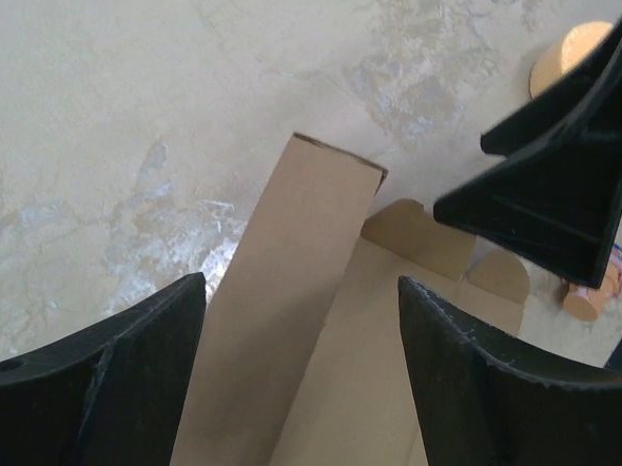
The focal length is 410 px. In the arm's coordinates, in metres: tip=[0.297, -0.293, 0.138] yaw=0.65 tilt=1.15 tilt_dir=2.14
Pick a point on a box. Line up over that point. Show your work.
Box: at (279, 402)
Spot straight below the gripper: (291, 293)
Offset right in the picture ≈ -0.005 m
Offset up in the picture ≈ -0.043 m
Picture right, in the arm's axes = (cos(yaw), sin(yaw)) = (cos(0.65), sin(0.65)) = (0.796, 0.605)
Picture up, in the arm's axes = (-sin(yaw), cos(yaw)) = (-0.605, 0.796)
Move = offset right · picture right + offset up · picture up = -0.005 · (0.796, 0.605) + (-0.043) · (-0.605, 0.796) = (0.022, -0.037) m
New position = tip + move = (0.297, -0.293) + (0.022, -0.037) = (0.319, -0.330) m
Length of the move = √(0.022² + (-0.037)²) = 0.043 m
Already lined up (within 0.02 m)? 0.043 ≥ 0.02, so no
